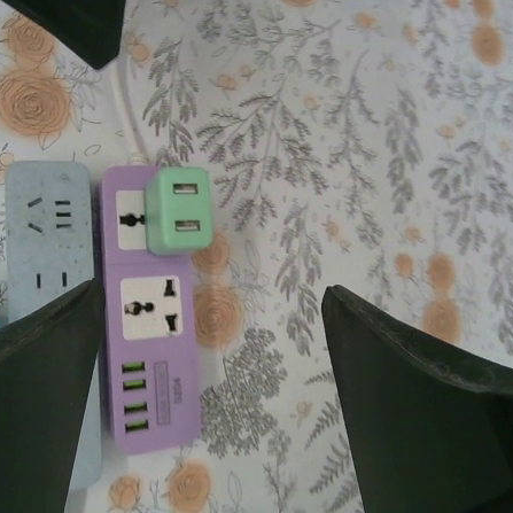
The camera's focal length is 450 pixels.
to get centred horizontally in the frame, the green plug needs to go right.
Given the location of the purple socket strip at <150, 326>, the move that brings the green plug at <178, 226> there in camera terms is 18 millimetres to the left, 55 millimetres down and 33 millimetres forward.
